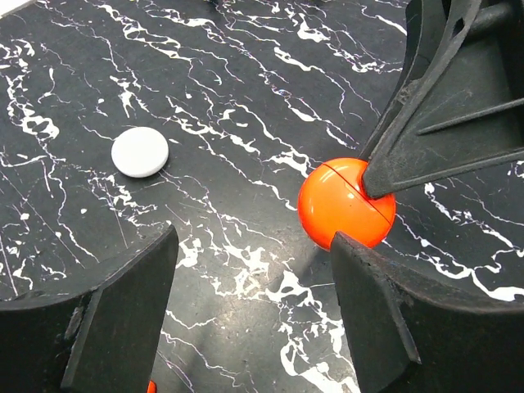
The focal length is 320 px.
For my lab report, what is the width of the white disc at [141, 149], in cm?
That'd be about 5.0 cm.
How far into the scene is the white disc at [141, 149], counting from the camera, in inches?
About 11.3 in.
